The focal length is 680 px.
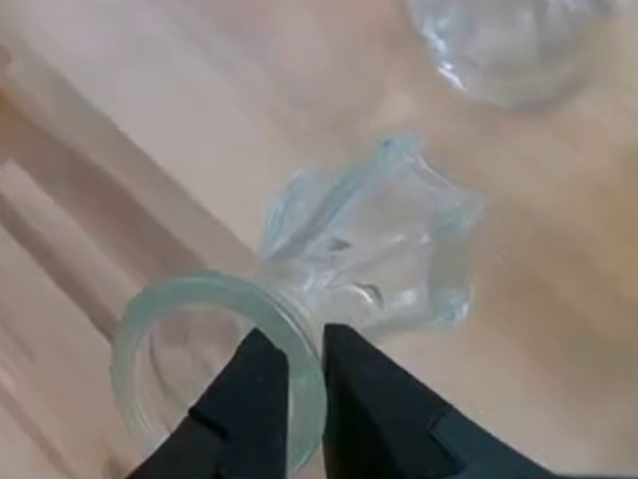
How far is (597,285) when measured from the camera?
0.250 meters

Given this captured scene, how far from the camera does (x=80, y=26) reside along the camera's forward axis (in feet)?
0.993

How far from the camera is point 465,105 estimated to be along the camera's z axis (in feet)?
0.858

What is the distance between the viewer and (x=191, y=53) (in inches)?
11.38

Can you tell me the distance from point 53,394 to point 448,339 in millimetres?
325

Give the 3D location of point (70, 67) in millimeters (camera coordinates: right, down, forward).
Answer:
(-115, -80, 304)

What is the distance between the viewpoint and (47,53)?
0.307m

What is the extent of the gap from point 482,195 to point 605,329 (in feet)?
0.206

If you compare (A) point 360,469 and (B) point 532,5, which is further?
(B) point 532,5

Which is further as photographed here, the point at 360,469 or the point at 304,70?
the point at 304,70

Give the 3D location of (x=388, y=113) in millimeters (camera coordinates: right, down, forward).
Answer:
(26, -49, 268)

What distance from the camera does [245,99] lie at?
0.283 m

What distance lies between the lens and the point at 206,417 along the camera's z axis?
0.237 feet

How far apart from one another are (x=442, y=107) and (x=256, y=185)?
0.079 metres

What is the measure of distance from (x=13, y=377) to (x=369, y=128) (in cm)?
35.2

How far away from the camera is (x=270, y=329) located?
0.341ft

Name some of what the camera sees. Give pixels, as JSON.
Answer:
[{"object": "clear fluted vase", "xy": [360, 262]}]

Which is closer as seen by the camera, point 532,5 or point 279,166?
point 532,5
